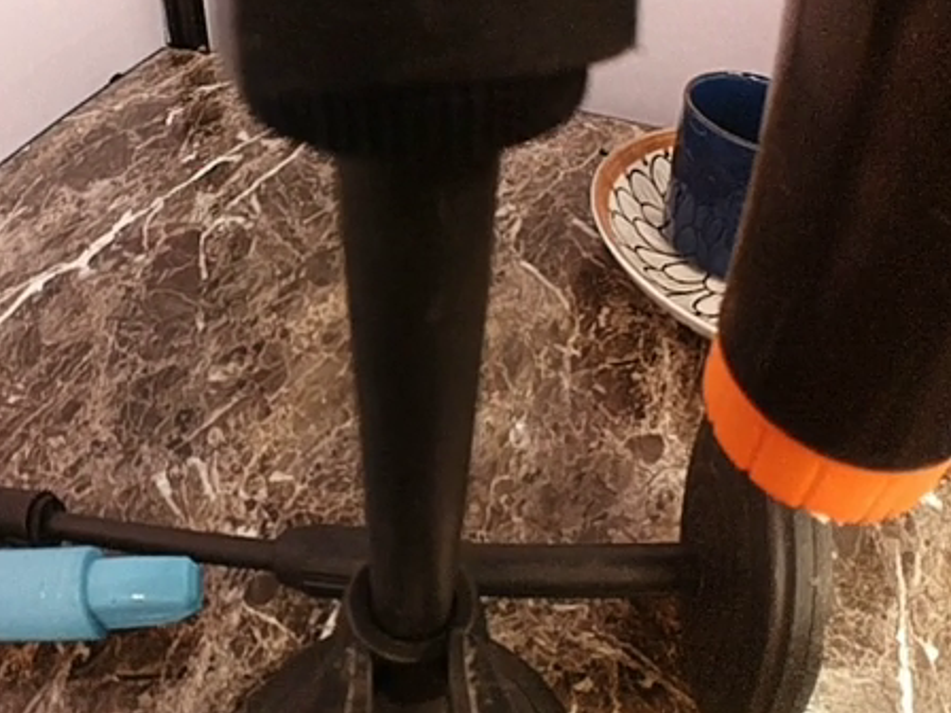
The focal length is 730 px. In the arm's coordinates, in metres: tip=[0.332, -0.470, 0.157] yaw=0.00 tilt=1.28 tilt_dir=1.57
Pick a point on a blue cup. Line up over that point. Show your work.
Blue cup: at (724, 102)
Spot straight below the gripper: (411, 678)
Error right in the image ≈ 0.174 m
Error up in the image ≈ 0.298 m
Image right, in the arm's axes = (cos(yaw), sin(yaw)) = (cos(0.00), sin(0.00)) = (1.000, 0.000)
Image up, in the arm's axes = (-sin(yaw), cos(yaw)) = (0.000, 1.000)
Move = error right × image right + error up × image up = 0.174 × (1.000, 0.000) + 0.298 × (0.000, 1.000) = (0.174, 0.298) m
Goal = tip + move = (0.332, -0.470) + (0.174, 0.298) = (0.506, -0.172) m
Distance to move = √(0.174² + 0.298²) = 0.345 m
Lined up before moving (within 0.02 m)? 0.345 ≥ 0.02, so no
